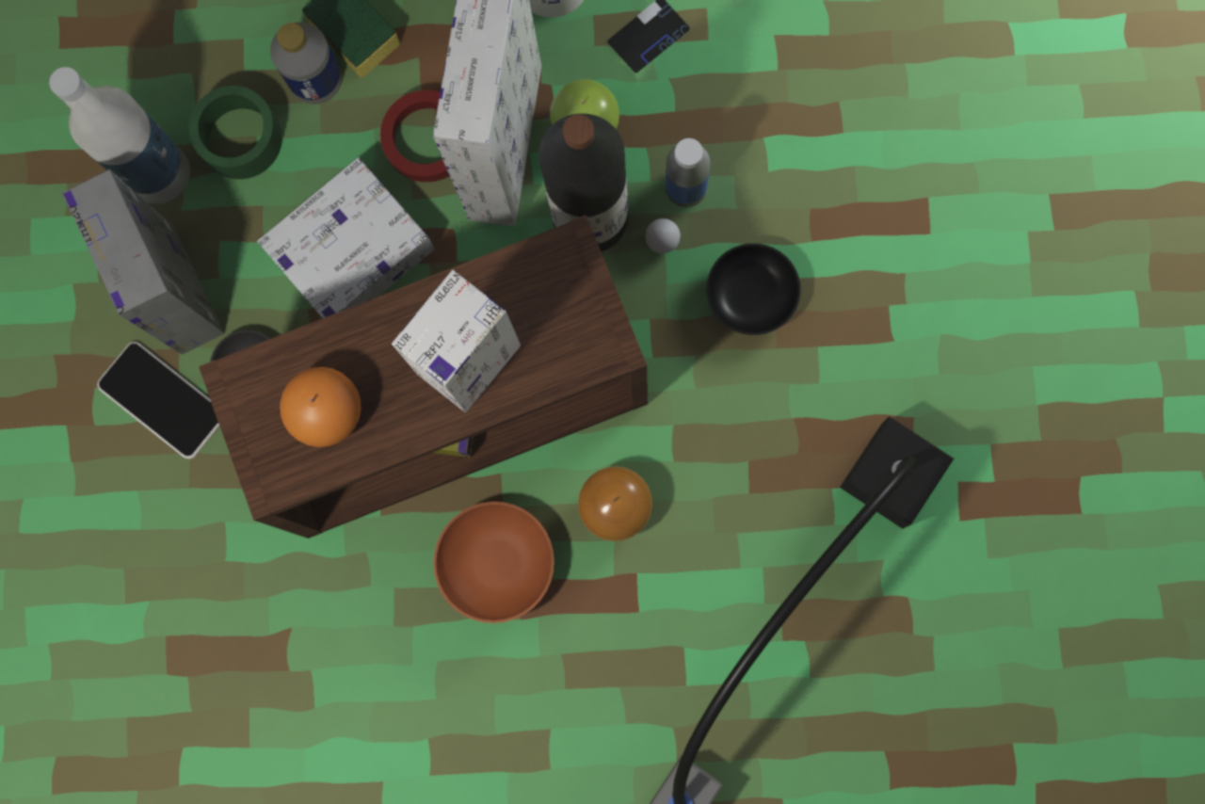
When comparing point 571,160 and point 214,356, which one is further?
point 214,356

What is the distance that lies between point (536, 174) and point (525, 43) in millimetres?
189

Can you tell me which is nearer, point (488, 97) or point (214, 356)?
point (488, 97)

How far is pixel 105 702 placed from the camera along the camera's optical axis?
176.8 centimetres

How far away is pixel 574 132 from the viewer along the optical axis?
153.2cm

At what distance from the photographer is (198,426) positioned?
5.926 feet

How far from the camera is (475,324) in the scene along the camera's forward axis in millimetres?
1403

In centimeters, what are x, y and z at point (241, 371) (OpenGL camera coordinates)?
(-35.8, 3.0, -156.8)

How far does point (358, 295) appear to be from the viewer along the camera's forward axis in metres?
1.776

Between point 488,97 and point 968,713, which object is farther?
point 968,713

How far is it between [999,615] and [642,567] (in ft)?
1.309

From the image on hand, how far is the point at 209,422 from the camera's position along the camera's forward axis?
180.6cm

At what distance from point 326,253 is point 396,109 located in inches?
7.72

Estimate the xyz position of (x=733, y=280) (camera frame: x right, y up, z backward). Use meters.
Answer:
(0.151, 0.140, -1.818)

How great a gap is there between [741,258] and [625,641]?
0.455 meters

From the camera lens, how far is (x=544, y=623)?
1767mm

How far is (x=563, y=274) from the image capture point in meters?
1.573
